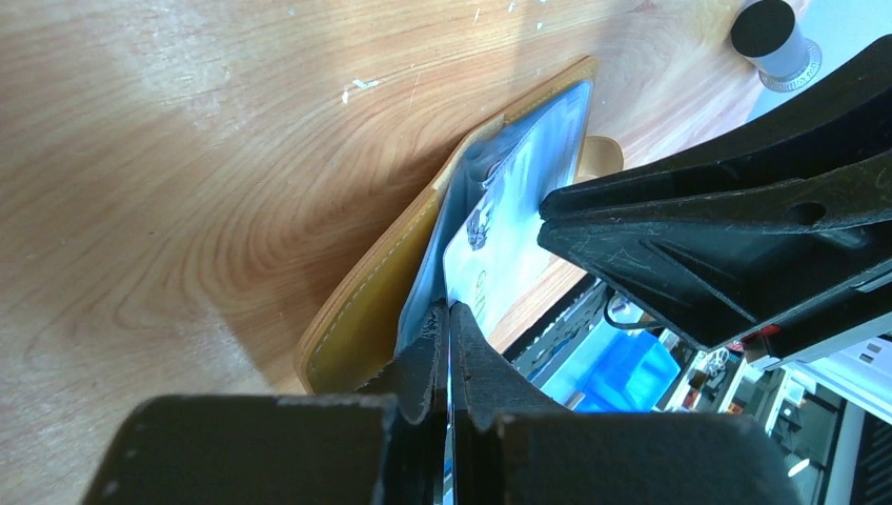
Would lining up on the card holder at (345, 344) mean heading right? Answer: no
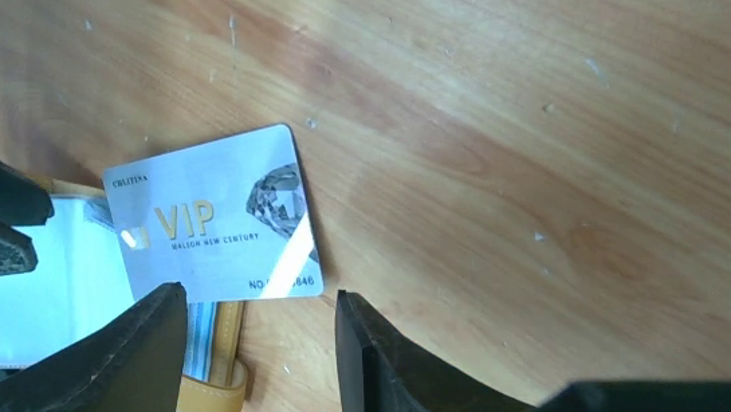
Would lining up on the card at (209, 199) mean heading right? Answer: no
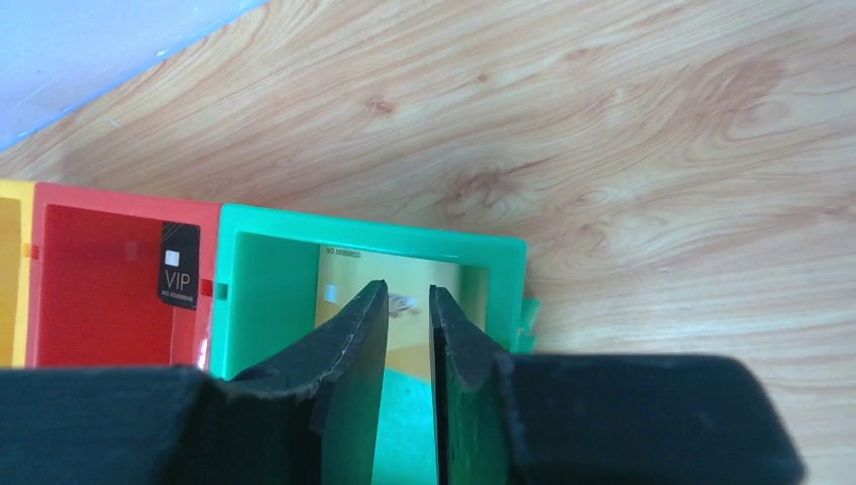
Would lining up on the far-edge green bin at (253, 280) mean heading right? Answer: no
